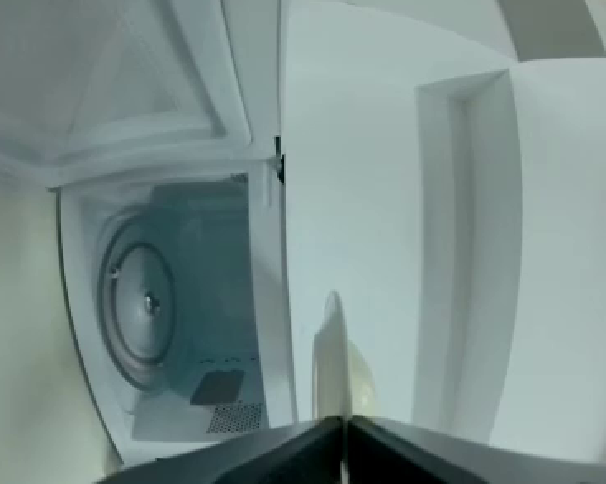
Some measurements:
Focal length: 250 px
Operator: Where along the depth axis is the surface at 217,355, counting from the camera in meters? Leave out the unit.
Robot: 0.440
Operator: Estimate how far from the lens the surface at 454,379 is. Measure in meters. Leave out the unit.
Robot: 0.517
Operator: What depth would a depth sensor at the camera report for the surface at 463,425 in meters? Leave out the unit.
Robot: 0.462
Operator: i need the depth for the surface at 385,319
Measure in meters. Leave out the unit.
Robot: 0.512
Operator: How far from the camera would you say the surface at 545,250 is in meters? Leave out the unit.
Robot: 0.373
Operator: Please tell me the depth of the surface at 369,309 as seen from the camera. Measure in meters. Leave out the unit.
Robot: 0.511
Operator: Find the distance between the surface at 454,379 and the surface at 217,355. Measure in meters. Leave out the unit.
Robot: 0.596
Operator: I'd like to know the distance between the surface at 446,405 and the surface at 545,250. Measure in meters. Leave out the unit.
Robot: 0.485
